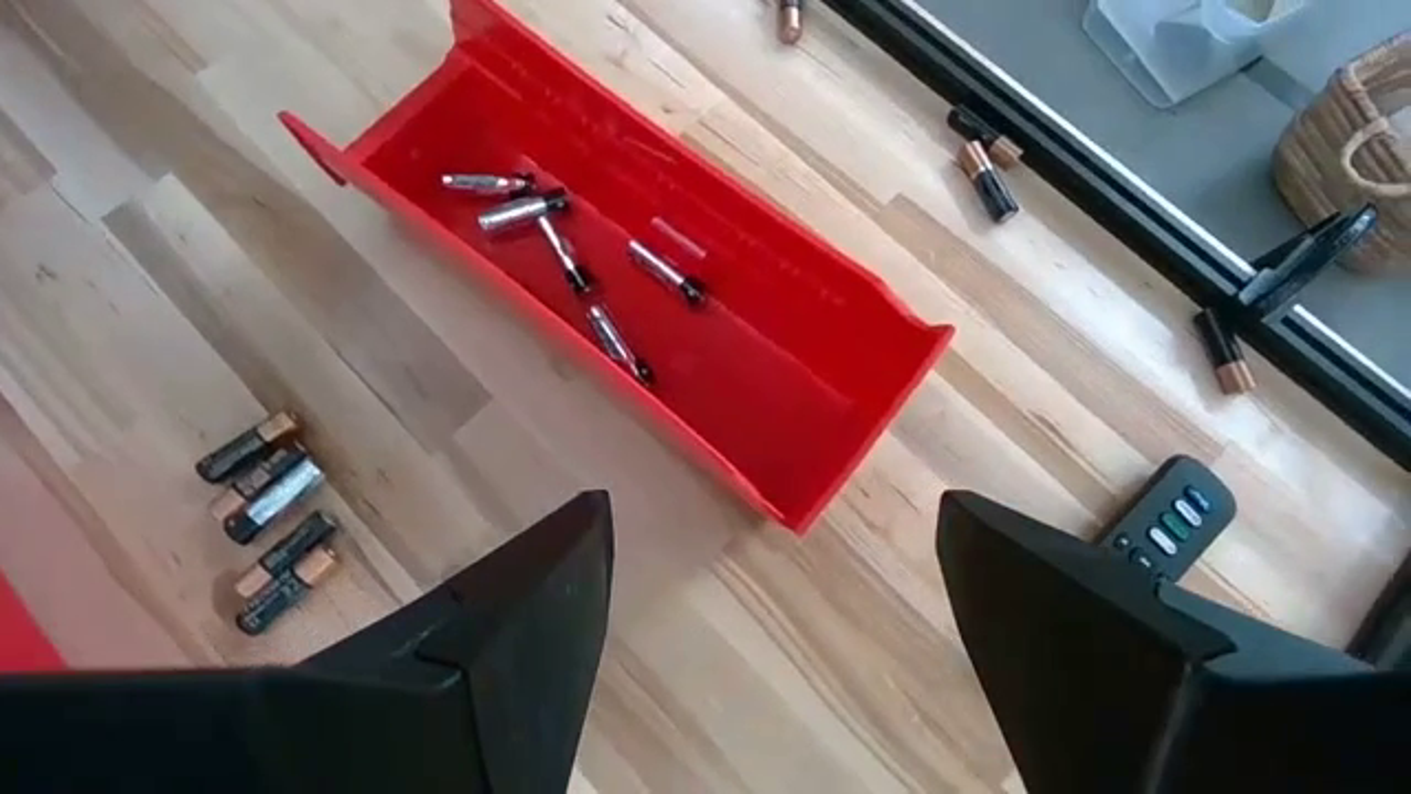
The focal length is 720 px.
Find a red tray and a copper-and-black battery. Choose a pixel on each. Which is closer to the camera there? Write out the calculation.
Red tray: at (790, 365), depth ~ 38.0 cm
Copper-and-black battery: at (316, 530), depth ~ 34.0 cm
Comparison: 34.0 < 38.0
Closer to the camera: copper-and-black battery
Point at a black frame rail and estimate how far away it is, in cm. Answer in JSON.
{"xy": [1359, 393], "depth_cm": 37.7}
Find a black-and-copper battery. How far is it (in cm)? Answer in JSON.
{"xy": [217, 466], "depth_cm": 34.2}
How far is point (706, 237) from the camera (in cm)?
34.2
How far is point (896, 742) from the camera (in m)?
0.335
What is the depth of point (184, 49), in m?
0.423
